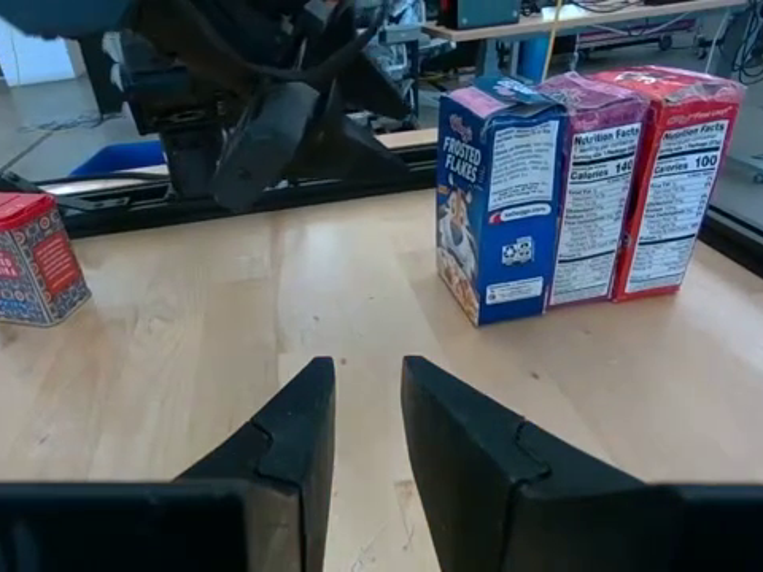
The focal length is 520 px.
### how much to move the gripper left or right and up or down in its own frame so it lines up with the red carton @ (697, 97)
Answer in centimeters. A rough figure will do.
right by 17 centimeters and up by 6 centimeters

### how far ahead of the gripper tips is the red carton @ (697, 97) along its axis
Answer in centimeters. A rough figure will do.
17 centimeters

